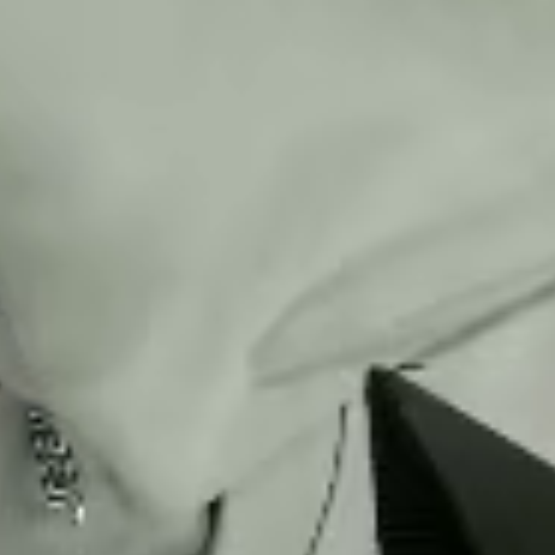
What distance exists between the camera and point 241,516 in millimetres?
236

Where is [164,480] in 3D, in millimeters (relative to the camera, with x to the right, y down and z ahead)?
(-17, 31, 219)

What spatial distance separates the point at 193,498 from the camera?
0.224 m

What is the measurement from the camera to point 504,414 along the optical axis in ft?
0.878

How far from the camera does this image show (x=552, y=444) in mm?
278

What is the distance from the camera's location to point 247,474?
0.233 m

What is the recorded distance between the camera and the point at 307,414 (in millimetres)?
237

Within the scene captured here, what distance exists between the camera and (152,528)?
0.740 feet

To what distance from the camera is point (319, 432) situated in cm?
24.1

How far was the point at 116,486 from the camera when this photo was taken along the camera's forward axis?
21.8cm
